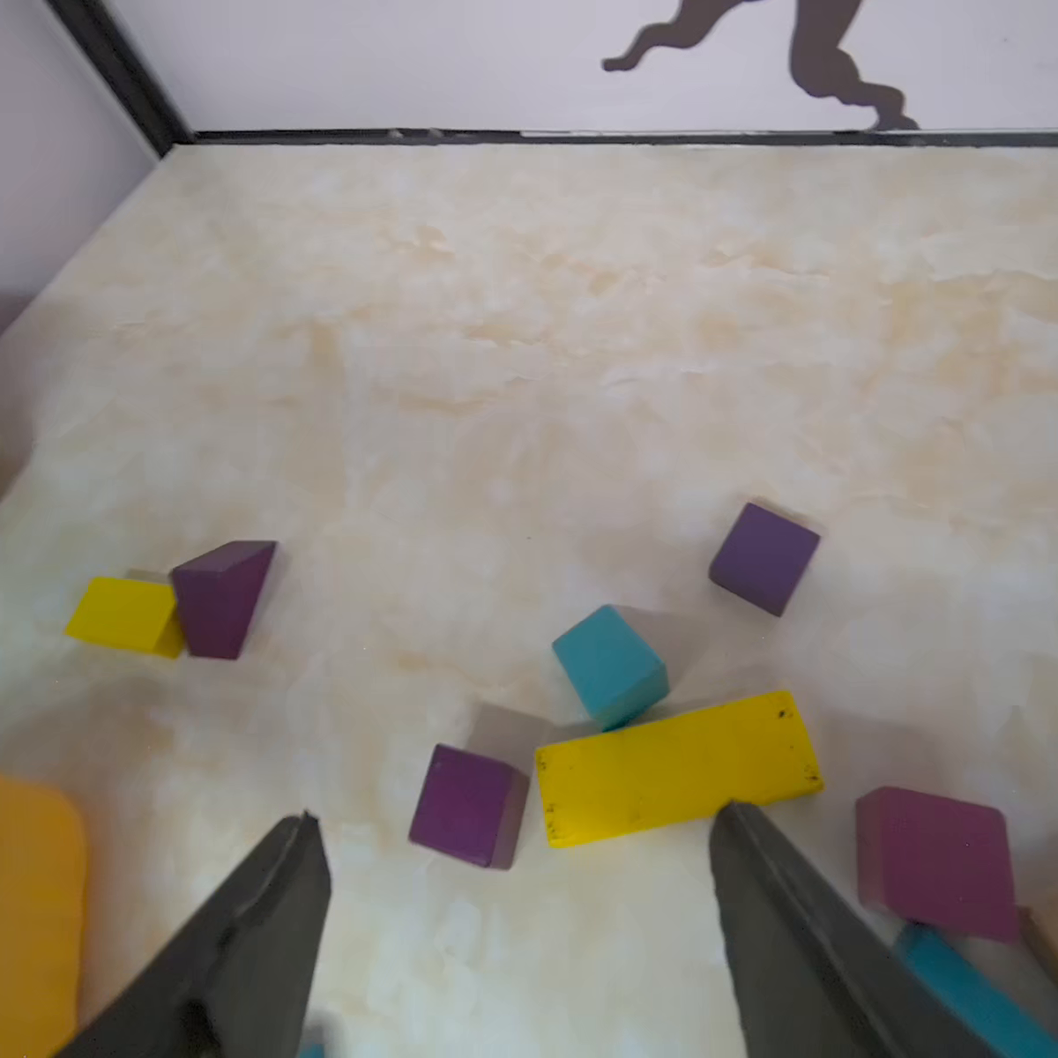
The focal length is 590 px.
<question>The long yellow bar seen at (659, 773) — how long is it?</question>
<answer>9.0 cm</answer>
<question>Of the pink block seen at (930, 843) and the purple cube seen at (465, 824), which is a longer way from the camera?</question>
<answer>The purple cube</answer>
